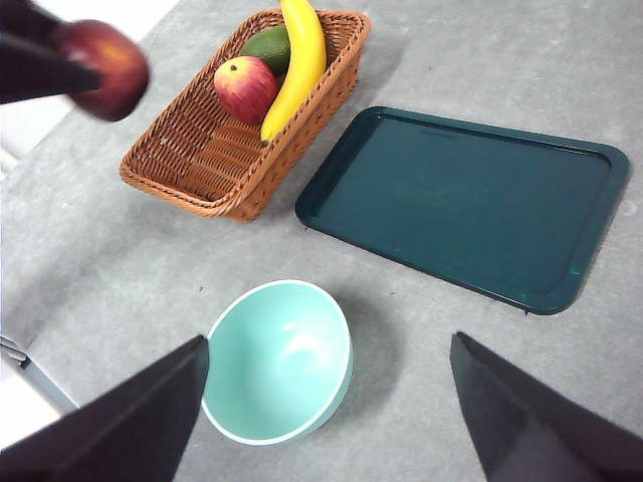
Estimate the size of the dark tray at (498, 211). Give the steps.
True size: about 26.7 cm
Opposite edges: (339, 141), (599, 240)
Size in pixels = sqrt((599 - 339)^2 + (240 - 141)^2) = 278 px
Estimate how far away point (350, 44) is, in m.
0.485
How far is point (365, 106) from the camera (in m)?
0.521
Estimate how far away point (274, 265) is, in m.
0.442
